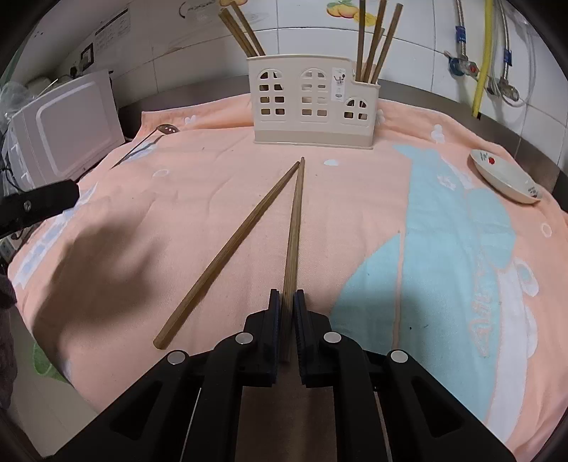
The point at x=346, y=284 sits 13.5 cm from the camera.
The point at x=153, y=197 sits 22.1 cm from the camera.
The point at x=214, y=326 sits 11.6 cm from the camera.
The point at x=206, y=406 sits 4.3 cm from the camera.
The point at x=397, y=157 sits 28.8 cm from the camera.
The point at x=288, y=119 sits 28.6 cm from the camera.
